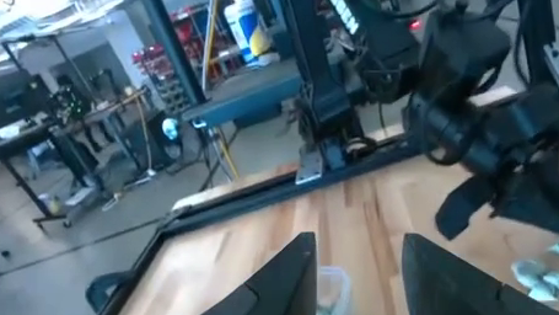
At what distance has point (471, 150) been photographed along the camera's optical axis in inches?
14.28

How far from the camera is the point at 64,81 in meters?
4.361

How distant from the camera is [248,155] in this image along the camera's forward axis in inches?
136.65

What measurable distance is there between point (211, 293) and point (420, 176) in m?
0.347

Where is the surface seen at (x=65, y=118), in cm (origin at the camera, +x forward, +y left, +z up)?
(408.8, 204.0, 36.4)

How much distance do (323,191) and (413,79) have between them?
0.318m

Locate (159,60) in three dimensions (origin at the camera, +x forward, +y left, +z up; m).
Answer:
(3.862, 1.094, 0.882)

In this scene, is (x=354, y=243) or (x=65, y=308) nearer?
(x=354, y=243)

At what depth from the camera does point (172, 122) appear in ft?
12.967

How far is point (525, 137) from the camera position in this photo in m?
0.323

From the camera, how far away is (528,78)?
1.996 ft

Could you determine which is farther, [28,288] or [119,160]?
[119,160]

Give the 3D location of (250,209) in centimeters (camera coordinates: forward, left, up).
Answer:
(72.9, 5.2, -9.5)

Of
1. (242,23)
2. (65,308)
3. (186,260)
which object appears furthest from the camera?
(65,308)

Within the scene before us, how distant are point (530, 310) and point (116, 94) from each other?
4.784 m

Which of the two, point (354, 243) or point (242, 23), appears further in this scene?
point (242, 23)

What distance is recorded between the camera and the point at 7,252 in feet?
13.372

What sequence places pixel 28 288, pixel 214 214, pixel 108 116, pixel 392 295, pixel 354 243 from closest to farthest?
pixel 392 295
pixel 354 243
pixel 214 214
pixel 28 288
pixel 108 116

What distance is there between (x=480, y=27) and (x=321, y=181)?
39.6cm

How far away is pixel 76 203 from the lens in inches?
163.11

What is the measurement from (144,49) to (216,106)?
3782mm

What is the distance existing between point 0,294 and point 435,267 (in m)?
3.987

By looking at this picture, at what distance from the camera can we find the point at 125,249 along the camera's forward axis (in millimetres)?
3059
